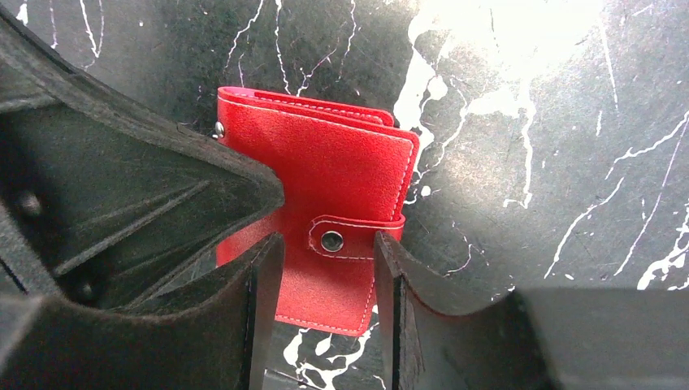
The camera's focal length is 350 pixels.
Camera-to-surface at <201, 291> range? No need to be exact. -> It's about 0.08 m away.
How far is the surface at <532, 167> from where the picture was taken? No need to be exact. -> It's 0.14 m away.
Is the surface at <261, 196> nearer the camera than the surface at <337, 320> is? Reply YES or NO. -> YES
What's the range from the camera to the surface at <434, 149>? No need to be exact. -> I'd estimate 0.15 m.
